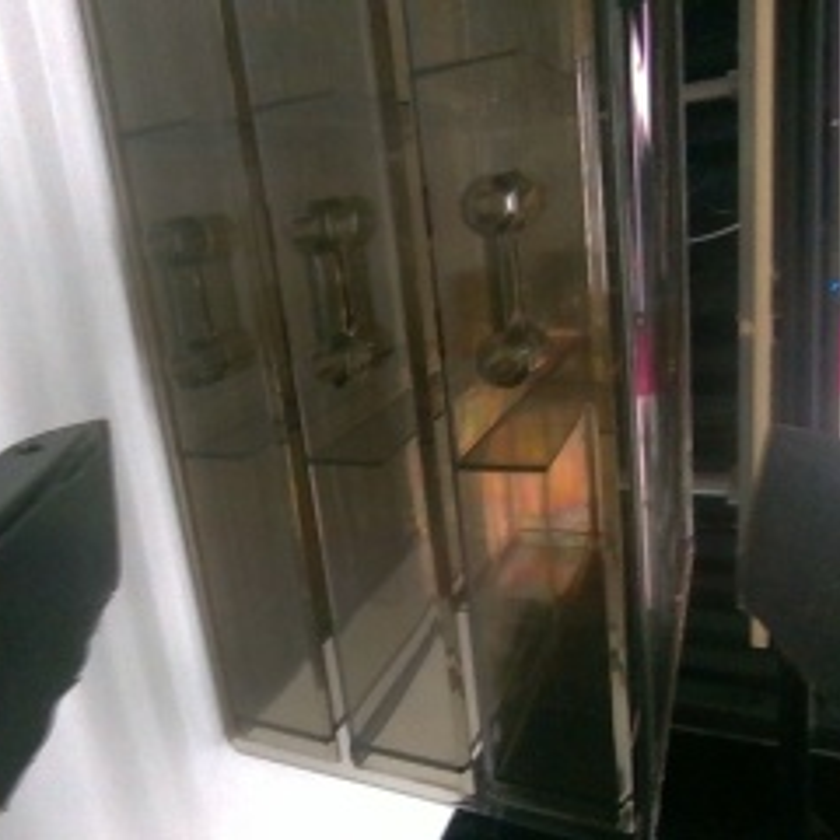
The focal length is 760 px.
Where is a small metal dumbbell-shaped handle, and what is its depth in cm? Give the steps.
Position in the image: (505, 197)
Endpoints: (500, 173), (510, 386)
Span in pixels = √((510 − 500)² + (386 − 173)²) = 213 px
Actual span ≈ 3.7 cm
Distance from the camera = focal length × actual span ÷ span in pixels = 760 × 3.7 ÷ 213 = 13.2 cm
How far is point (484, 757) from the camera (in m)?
0.164
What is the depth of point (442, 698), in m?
0.165
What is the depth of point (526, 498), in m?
0.143
